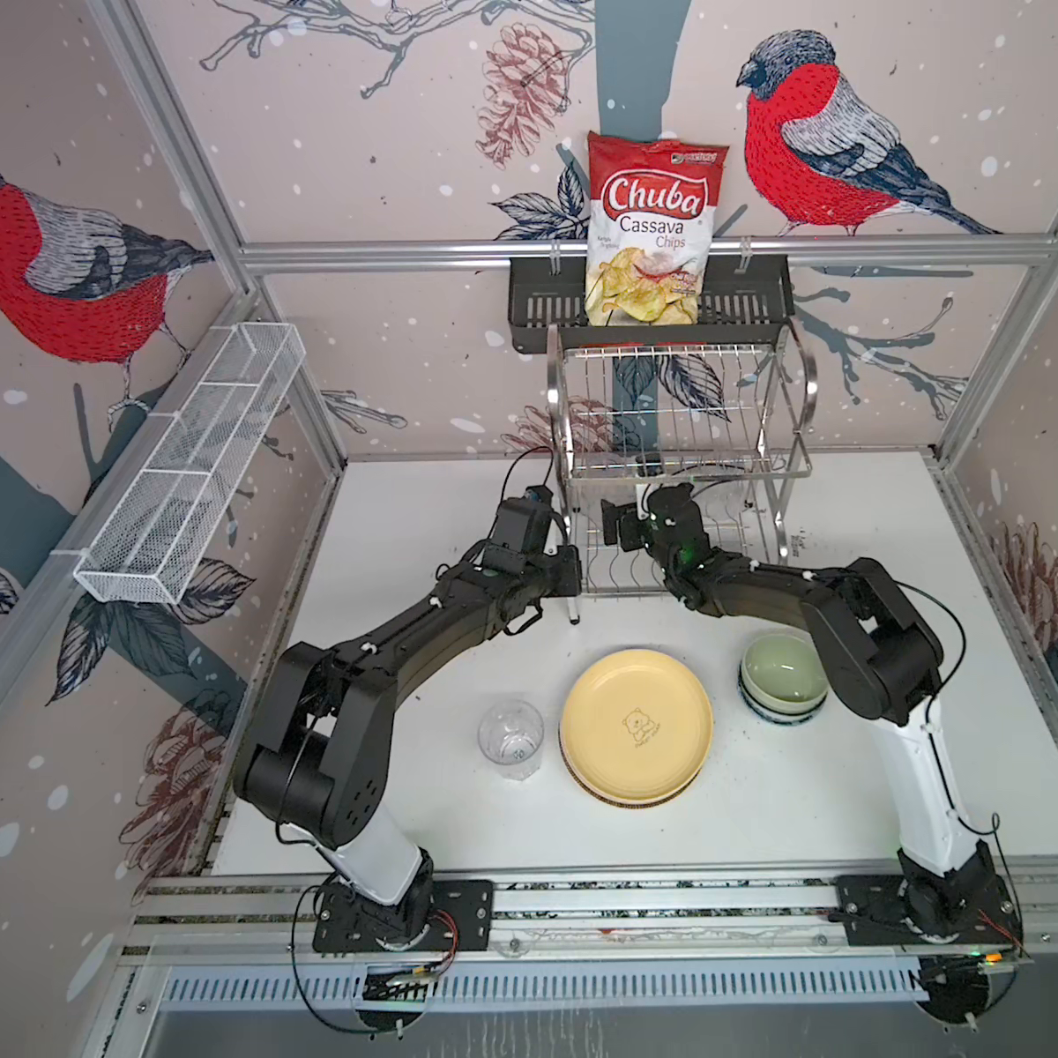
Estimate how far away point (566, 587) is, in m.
0.83
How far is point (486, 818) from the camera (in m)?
0.83
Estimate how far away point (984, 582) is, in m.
1.07
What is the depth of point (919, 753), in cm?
60.4
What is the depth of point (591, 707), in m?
0.88
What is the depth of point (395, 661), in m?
0.51
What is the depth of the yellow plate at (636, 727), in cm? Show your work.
Real size ~ 20.8 cm
Edge pixels: (557, 727), (714, 727)
Apparent size = 714 - 557 = 157 px
Focal length ~ 640 px
Distance from the camera = focal length * real size / apparent size = 640 * 20.8 / 157 = 84.8 cm
